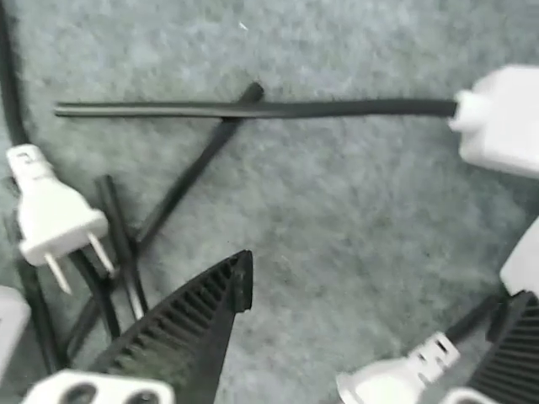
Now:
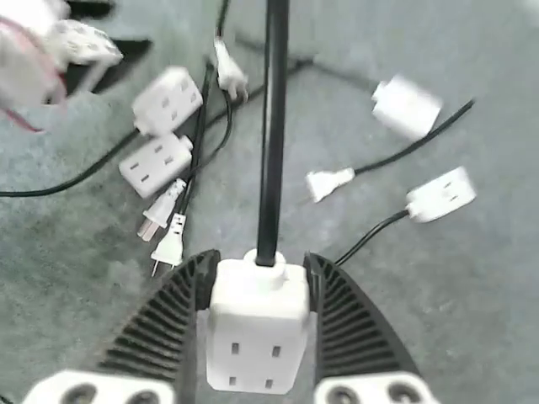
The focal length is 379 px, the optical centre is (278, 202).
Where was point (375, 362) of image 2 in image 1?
on the gripper
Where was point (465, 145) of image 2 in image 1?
out of view
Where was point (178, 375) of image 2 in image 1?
on the gripper
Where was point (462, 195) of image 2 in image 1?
out of view
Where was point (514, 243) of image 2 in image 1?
out of view
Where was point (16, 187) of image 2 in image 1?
out of view
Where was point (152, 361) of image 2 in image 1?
on the gripper
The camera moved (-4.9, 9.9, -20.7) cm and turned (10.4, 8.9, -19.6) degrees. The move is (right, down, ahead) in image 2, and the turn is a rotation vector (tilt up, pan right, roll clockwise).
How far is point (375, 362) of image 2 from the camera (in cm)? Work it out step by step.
Same point in image 1: it moves with the camera, so can't triangulate
Estimated depth ≈ 8.5 cm
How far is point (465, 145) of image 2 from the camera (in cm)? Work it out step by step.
Same point in image 1: out of view, so can't triangulate
Estimated depth ≈ 35.5 cm
